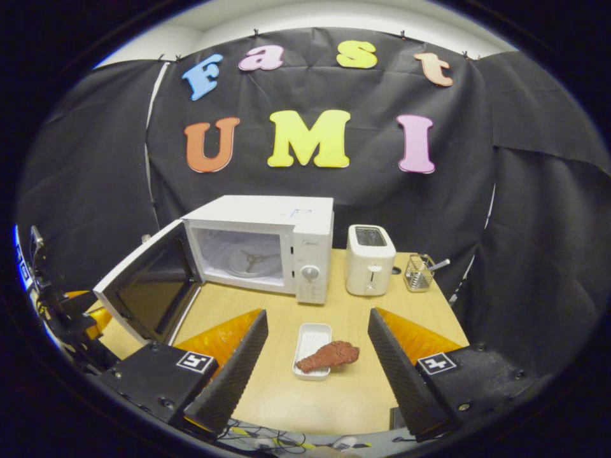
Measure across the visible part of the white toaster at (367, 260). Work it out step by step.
Physical size ~ 12.8 cm
Endpoints: (346, 259), (394, 262)
Size in the image = sqrt((394 - 346)**2 + (262 - 259)**2) = 48 px
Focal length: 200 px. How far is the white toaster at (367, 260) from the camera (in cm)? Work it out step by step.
Depth = focal length * physical size / size in the image = 200 * 12.8 / 48 = 53.3 cm
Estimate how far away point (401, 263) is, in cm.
70.5
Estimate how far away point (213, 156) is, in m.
0.831
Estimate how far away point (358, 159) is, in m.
0.793
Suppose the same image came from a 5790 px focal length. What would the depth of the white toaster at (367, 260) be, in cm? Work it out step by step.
Depth = focal length * physical size / size in the image = 5790 * 12.8 / 48 = 1544.0 cm
